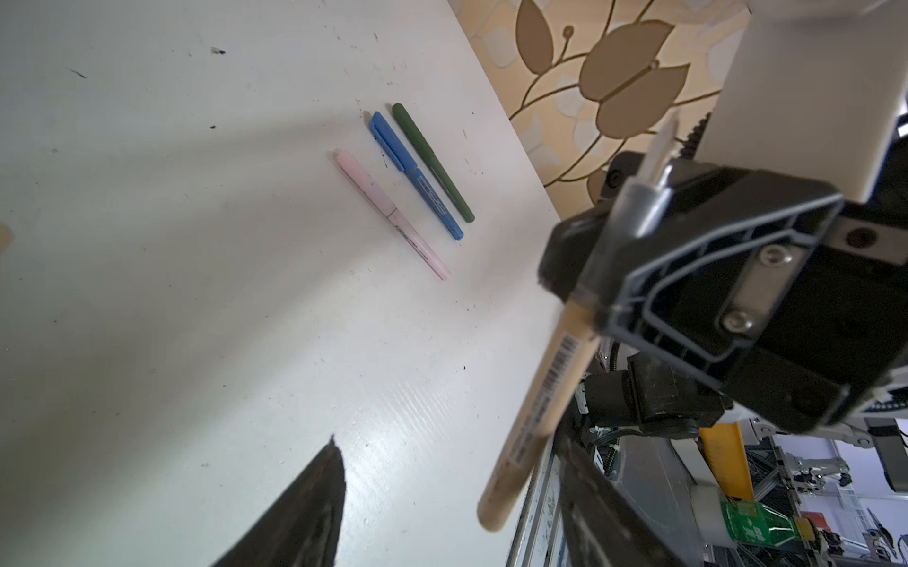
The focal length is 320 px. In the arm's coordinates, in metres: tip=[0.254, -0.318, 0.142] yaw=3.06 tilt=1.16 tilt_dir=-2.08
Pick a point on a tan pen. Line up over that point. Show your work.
Tan pen: pixel (540, 392)
Spot straight below the gripper: (287, 472)
Gap right in the picture ≈ 0.003 m
Gap up in the picture ≈ 0.015 m
Picture right, in the arm's axes = (cos(yaw), sin(yaw)) = (cos(3.06), sin(3.06)) = (-0.997, 0.082)
Picture up, in the arm's axes = (-sin(yaw), cos(yaw)) = (-0.082, -0.997)
Move = gap right × picture right + gap up × picture up = 0.003 × (-0.997, 0.082) + 0.015 × (-0.082, -0.997) = (-0.004, -0.015) m
Target = tip + move = (0.254, -0.318) + (-0.004, -0.015) = (0.250, -0.333) m
Distance to move = √((-0.004)² + (-0.015)²) = 0.016 m
Already lined up (within 0.02 m)? 0.016 < 0.02, so yes
